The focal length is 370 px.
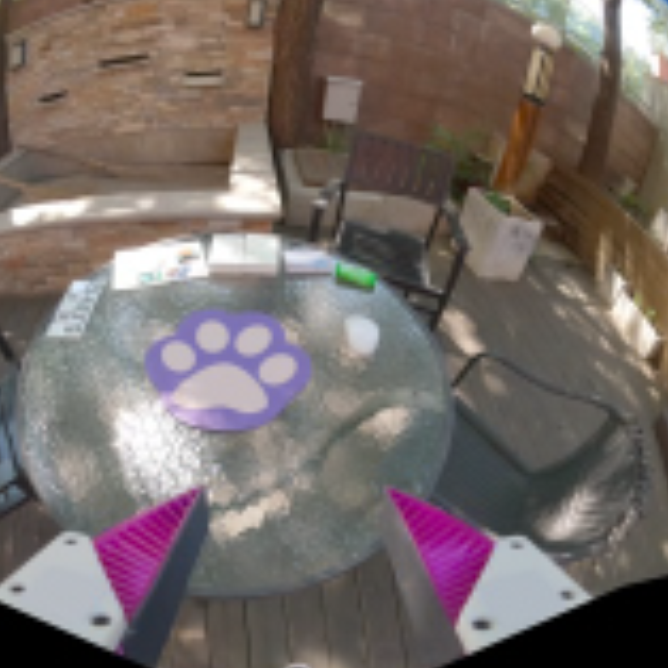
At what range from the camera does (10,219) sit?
1.313 meters

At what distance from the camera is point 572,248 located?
3407 millimetres

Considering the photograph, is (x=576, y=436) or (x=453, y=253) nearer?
(x=576, y=436)

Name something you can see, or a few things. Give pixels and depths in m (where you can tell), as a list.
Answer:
- purple paw-print mat (231, 368): 0.592 m
- mouse (359, 321): 0.677 m
- round glass worktop (117, 457)

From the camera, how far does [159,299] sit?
26.66 inches

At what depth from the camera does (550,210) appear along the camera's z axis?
144.18 inches

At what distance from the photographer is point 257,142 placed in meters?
2.383

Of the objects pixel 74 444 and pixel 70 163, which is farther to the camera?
pixel 70 163

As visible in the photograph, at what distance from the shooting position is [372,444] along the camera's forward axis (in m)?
0.545

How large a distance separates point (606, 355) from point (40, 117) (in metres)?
5.211

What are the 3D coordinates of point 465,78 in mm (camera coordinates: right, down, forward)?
(1451, -2662, 2986)

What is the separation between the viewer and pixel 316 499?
463 millimetres

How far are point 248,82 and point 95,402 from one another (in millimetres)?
3121

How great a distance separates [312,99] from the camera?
118.94 inches

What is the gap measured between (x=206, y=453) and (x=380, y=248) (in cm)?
128.9

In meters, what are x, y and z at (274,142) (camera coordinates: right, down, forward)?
(-0.491, -1.733, 3.008)

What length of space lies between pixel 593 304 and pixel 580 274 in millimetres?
540

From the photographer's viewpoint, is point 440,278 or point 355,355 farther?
point 440,278
